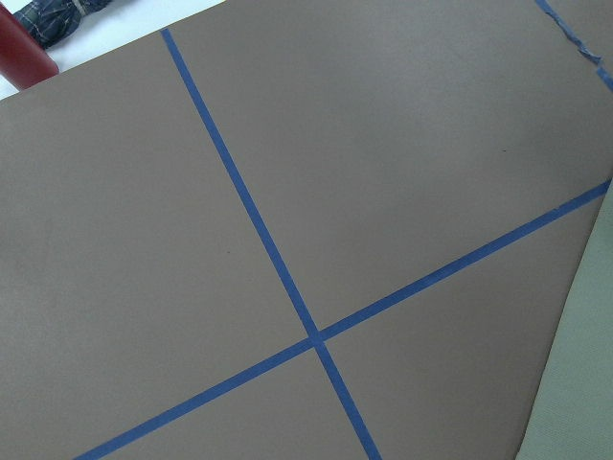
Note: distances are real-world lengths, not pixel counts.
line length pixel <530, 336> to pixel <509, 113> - 230 mm
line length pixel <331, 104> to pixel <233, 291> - 226 mm
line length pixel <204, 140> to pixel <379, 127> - 188 mm
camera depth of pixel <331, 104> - 484 mm
